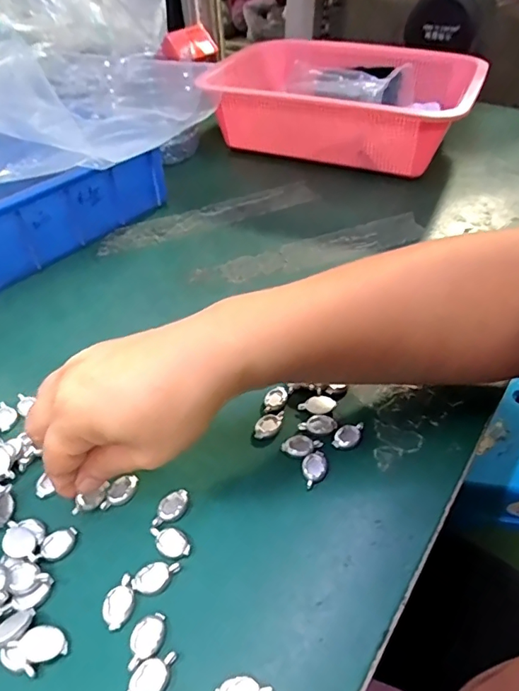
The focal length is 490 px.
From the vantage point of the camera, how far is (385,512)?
0.859ft

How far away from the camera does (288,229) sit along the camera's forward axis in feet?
1.524

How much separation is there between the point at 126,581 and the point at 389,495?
14.3 cm

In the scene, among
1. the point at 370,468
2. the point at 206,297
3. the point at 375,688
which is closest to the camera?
the point at 370,468

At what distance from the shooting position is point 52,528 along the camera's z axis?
0.258 m

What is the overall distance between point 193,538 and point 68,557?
6.3 centimetres

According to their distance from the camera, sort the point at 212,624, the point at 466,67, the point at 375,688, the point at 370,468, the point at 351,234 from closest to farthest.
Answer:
the point at 212,624
the point at 370,468
the point at 375,688
the point at 351,234
the point at 466,67

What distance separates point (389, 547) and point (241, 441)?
0.101 metres

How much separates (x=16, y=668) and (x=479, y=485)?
50.8 cm

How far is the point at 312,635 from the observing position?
0.721ft

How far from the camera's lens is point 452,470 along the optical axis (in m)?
0.279

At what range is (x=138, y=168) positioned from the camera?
45.6 centimetres

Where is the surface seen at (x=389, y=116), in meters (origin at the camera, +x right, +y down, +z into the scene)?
(0.124, -0.217, 0.463)

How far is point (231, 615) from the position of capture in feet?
0.746

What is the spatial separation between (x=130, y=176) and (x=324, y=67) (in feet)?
1.109

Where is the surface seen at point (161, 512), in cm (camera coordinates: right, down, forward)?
(-5.2, 8.9, 26.0)

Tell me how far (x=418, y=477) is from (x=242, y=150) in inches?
18.21

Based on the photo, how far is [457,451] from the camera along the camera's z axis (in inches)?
11.34

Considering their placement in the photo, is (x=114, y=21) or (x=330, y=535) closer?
(x=330, y=535)

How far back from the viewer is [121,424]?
21.5 cm

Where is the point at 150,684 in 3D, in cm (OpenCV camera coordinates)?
(-4.6, 14.3, 20.4)

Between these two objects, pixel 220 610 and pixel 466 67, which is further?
pixel 466 67

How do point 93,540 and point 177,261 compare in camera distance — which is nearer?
point 93,540
